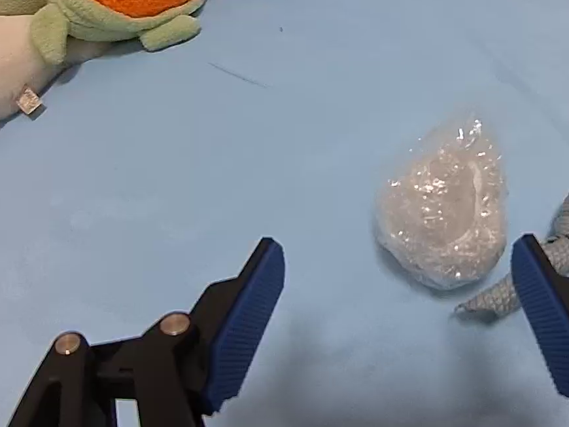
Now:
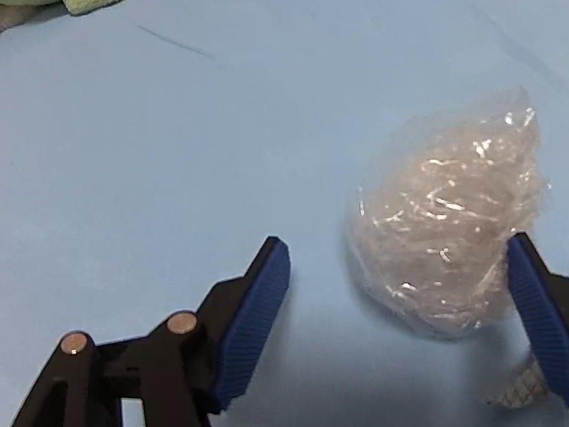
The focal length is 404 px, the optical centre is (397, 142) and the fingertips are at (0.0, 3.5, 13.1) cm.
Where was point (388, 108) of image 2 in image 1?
[402, 126]
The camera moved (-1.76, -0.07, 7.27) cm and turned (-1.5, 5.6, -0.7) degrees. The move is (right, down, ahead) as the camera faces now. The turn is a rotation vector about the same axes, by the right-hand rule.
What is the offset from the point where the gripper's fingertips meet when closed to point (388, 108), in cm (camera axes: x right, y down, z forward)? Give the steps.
In image 1: (402, 126)
Lens distortion: small
Without the rotation = (402, 126) rotated by (1.5, -5.6, 0.7) degrees = (363, 115)
Parallax in x = 363 - 388 = -25 px
Pixels from centre = 363 - 397 = -34 px
Depth = (focal length × move right - pixels from centre × move ahead) / parallax = (404 × (-1.76) - (-34) × 7.27) / (-25) = (-711.04 - (-247.18)) / (-25) = -463.86 / (-25) = 18.6 cm
Right of the camera = (x - centre x) × depth / focal length = (388 - 397) × 18.6 / 404 = -0.4 cm
Down from the camera = (y - centre y) × depth / focal length = (108 - 142) × 18.6 / 404 = -1.6 cm
Offset = (right, down, depth) - fingertips = (-0.4, -1.6, 18.6) - (0.0, 3.5, 13.1) = (-0.4, -5.1, 5.5) cm
Is that point where the fingertips would close? no
